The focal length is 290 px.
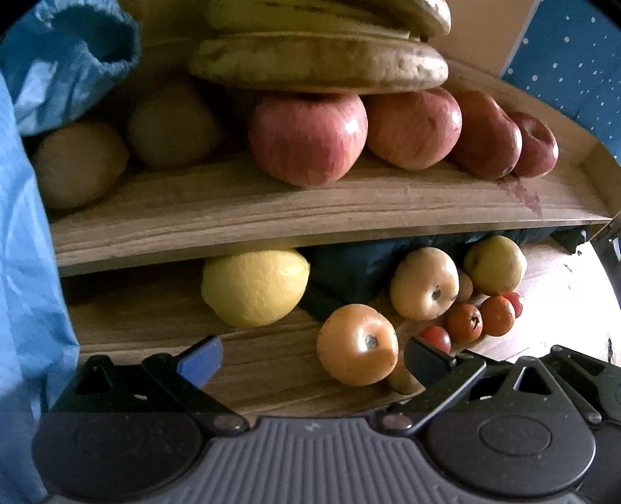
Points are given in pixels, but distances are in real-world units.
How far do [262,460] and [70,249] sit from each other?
151 millimetres

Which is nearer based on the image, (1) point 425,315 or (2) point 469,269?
(1) point 425,315

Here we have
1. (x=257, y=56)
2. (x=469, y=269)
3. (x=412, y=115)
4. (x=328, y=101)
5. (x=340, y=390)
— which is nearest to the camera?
(x=257, y=56)

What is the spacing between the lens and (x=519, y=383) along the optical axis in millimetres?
68

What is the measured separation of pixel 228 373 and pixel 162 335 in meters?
0.05

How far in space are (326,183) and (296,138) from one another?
4.6 centimetres

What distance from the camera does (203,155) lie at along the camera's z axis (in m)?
0.15

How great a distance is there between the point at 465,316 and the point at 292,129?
166mm

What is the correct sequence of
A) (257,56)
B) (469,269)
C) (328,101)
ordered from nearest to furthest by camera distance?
(257,56) < (328,101) < (469,269)

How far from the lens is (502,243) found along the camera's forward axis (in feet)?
0.62

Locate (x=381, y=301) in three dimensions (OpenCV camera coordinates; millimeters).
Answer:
(49, 23, 202)

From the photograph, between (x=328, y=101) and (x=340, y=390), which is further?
(x=340, y=390)

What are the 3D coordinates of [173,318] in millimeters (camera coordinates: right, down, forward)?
(-93, 32, 174)

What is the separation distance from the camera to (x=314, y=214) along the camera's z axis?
0.15 meters

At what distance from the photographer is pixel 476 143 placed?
0.538 feet

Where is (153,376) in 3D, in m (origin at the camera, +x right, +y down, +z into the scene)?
(-0.049, 0.033, 0.074)

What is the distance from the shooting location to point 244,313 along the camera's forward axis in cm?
15.4

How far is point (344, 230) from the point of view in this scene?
149 mm

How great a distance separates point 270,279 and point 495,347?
7.49 inches

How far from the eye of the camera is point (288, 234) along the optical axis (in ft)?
0.47

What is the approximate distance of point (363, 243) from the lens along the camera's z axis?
16.9 cm

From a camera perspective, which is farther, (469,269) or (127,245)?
(469,269)

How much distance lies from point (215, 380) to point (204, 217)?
97 millimetres
